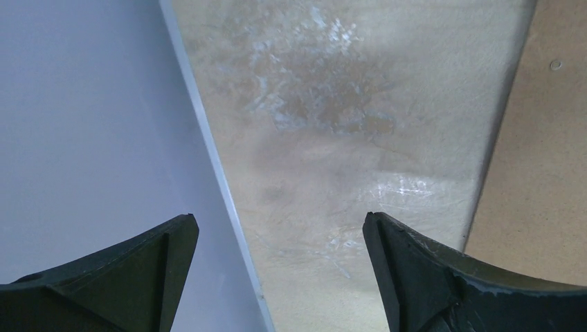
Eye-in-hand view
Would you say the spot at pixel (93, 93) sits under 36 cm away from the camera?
Yes
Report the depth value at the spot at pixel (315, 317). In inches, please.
9.7
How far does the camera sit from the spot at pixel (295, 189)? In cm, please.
20.1
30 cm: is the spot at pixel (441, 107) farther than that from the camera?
No
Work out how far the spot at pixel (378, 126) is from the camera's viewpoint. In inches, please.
6.5
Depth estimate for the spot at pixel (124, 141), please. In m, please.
0.198
